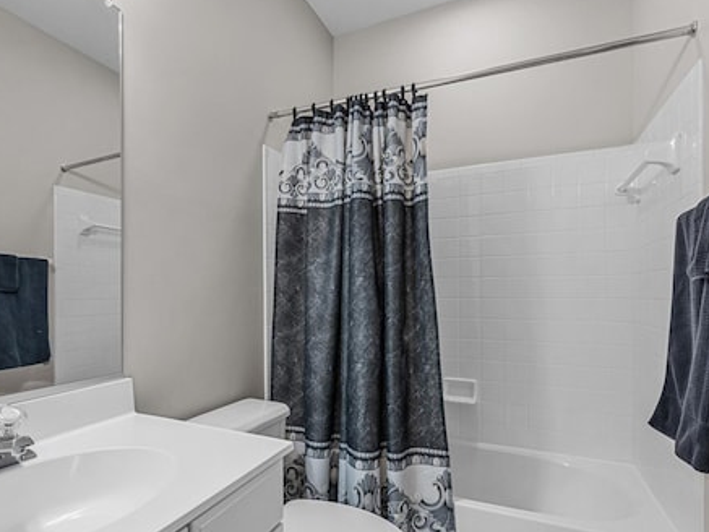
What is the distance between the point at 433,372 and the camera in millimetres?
1624

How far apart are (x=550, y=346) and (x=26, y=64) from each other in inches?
88.3

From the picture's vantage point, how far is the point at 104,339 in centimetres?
116

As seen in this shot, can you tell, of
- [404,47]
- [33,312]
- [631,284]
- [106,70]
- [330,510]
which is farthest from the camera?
[404,47]

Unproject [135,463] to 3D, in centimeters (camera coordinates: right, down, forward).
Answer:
(-48, 43, 91)

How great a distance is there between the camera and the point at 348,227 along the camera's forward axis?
1699 millimetres

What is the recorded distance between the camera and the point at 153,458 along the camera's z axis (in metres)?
0.91

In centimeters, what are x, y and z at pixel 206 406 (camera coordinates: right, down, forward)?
(-52, 49, 150)

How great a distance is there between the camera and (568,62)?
2275mm

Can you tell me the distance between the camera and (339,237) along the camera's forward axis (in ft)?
5.62

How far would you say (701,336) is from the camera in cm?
114

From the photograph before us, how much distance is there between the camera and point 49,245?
3.46 ft

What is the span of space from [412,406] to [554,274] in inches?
41.4

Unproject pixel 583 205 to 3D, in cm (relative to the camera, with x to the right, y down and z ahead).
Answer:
(104, -27, 221)

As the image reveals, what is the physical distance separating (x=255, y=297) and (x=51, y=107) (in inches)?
37.9

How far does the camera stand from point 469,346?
234cm

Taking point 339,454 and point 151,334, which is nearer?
point 151,334

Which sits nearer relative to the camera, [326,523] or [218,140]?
[326,523]

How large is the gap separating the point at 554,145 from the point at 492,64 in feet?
1.66

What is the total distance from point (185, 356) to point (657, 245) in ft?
5.84

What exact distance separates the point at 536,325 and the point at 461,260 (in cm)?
47

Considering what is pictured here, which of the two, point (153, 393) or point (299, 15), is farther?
point (299, 15)

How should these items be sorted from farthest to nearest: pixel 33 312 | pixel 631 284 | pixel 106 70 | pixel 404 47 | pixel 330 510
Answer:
pixel 404 47, pixel 631 284, pixel 330 510, pixel 106 70, pixel 33 312
